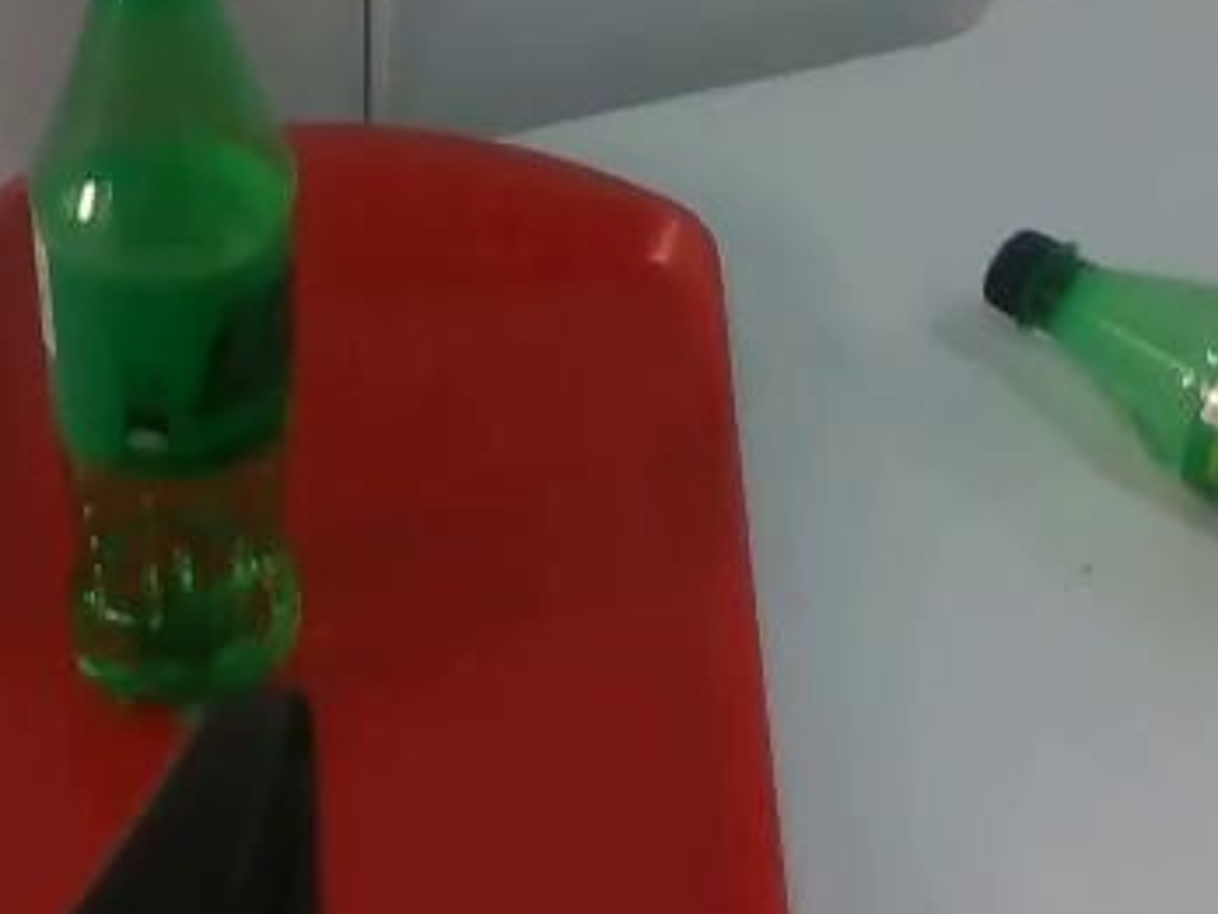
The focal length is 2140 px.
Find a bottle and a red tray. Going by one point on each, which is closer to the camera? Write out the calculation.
Bottle: at (166, 166), depth: about 47.3 cm
Red tray: at (530, 656), depth: about 59.1 cm
Compare the depths: 47.3 < 59.1
Closer: bottle
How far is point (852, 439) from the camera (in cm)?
67.4
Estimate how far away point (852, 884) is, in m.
0.536
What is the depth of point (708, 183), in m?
0.787
